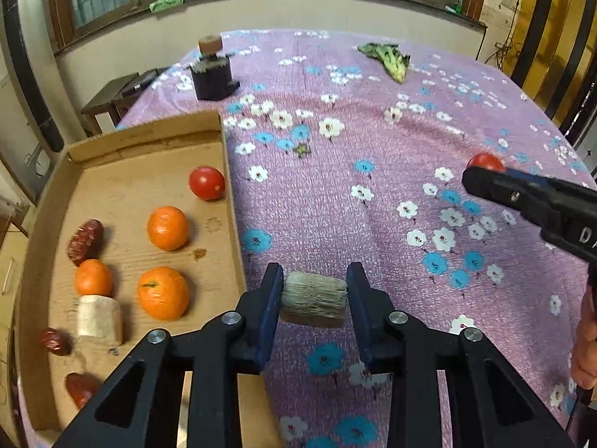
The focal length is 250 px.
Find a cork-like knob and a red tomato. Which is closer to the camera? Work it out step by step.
Cork-like knob: at (211, 44), depth ~ 27.0 cm
Red tomato: at (206, 182), depth ~ 19.4 cm
Compare the depths: 19.4 < 27.0
Closer to the camera: red tomato
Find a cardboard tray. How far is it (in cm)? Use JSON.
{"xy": [133, 177], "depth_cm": 21.4}
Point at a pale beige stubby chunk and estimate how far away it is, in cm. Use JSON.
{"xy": [313, 297], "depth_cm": 10.6}
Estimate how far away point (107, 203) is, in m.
0.191
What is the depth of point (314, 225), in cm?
20.5
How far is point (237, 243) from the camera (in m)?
0.150
